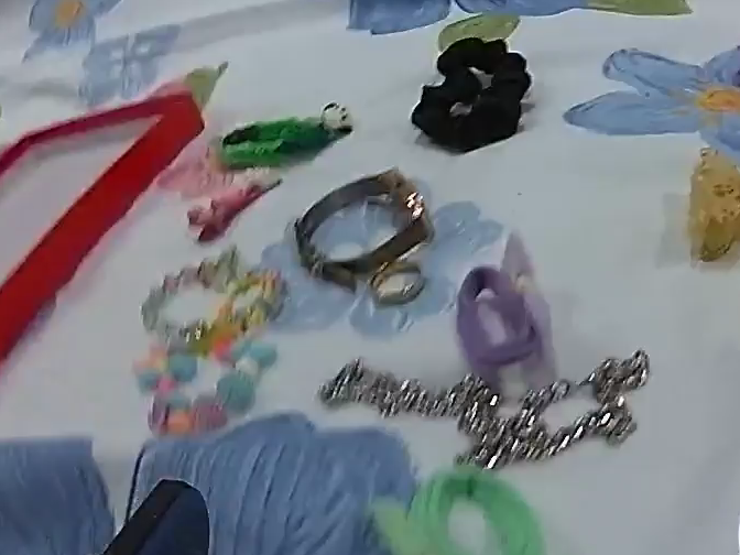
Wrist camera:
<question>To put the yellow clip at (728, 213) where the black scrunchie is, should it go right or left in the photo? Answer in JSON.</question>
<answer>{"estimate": "left"}</answer>
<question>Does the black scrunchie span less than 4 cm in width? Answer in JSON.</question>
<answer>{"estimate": false}</answer>
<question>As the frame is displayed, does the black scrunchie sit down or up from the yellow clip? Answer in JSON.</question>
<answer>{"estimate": "up"}</answer>
